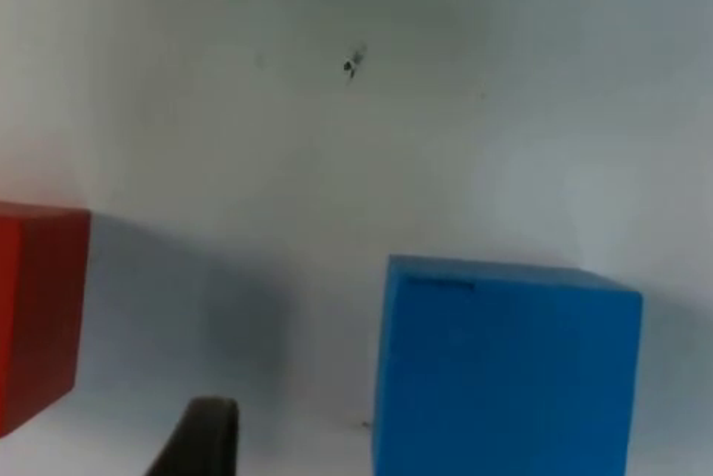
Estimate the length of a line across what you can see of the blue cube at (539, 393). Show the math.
Real size: about 5.0 cm
Edge pixels: (379, 378), (633, 402)
Size in pixels = sqrt((633 - 379)^2 + (402 - 378)^2) = 255 px
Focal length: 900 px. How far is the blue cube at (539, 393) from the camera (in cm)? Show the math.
Distance from the camera = focal length * real size / size in pixels = 900 * 5.0 / 255 = 17.6 cm
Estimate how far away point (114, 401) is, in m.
0.243
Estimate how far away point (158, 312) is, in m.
0.240
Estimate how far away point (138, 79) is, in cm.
23.9
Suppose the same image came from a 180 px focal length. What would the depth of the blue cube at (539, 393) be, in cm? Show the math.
Distance from the camera = focal length * real size / size in pixels = 180 * 5.0 / 255 = 3.5 cm
